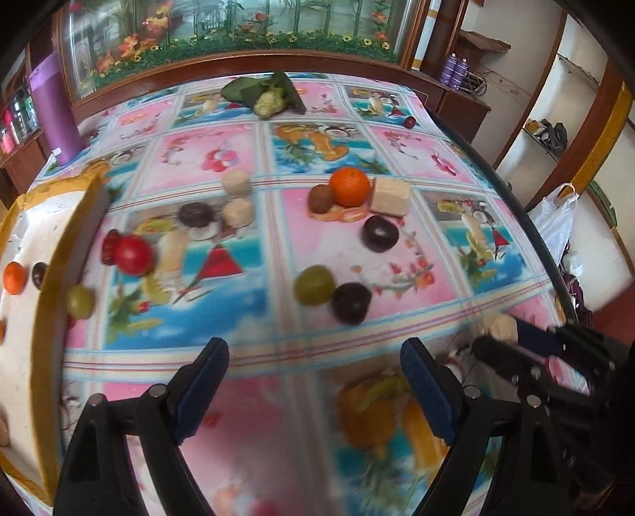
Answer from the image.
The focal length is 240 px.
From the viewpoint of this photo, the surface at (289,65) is 81.3 cm away.
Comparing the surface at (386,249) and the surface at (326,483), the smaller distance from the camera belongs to the surface at (326,483).
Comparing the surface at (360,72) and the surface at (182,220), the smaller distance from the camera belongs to the surface at (182,220).
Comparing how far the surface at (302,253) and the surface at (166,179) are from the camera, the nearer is the surface at (302,253).
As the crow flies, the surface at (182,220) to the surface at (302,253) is 9.5 cm.
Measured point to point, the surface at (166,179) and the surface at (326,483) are 28.0 cm apart.
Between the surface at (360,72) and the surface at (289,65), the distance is 35.4 cm.
